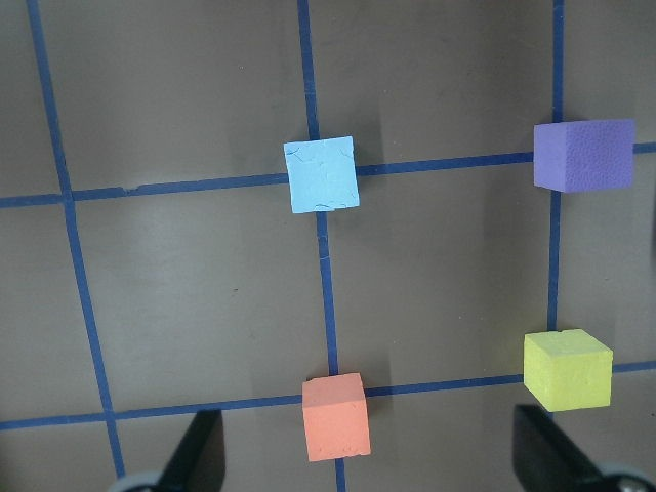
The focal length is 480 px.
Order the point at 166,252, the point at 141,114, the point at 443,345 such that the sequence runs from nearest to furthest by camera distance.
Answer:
the point at 141,114
the point at 166,252
the point at 443,345

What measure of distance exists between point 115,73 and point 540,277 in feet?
1.52

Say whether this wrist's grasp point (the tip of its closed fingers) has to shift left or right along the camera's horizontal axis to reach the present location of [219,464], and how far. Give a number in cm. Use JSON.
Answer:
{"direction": "left", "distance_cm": 4.4}

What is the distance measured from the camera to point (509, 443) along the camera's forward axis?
0.54 m

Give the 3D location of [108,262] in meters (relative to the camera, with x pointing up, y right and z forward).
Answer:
(-0.017, -0.223, 0.478)

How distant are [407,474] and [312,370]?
0.554 ft

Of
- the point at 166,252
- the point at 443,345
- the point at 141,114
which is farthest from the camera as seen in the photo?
the point at 443,345

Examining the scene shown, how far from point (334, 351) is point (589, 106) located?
13.92 inches

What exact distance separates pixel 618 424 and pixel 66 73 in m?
0.69

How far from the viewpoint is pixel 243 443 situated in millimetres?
527

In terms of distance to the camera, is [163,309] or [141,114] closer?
[141,114]

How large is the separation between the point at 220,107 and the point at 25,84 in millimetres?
181

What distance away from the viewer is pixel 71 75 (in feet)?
1.44

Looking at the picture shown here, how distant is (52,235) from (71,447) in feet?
0.78

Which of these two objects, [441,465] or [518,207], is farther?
[441,465]

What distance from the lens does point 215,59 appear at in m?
0.44

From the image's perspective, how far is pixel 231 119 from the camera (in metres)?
0.45

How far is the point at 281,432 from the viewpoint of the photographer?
525 mm

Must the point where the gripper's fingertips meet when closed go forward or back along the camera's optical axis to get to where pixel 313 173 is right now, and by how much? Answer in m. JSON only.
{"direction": "forward", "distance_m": 0.247}

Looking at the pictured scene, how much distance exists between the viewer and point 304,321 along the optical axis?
49.9 cm

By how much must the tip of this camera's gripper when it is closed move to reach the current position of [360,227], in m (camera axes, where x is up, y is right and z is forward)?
(0.077, 0.019, 0.320)

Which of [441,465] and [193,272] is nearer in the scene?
[193,272]

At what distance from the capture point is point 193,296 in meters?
0.49

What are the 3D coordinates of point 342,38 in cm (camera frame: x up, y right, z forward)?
(19.2, 1.2, 44.1)

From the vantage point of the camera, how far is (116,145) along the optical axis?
0.45 meters

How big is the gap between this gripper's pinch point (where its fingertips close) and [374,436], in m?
0.40

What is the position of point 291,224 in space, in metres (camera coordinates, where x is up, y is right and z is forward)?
(0.021, -0.039, 0.477)
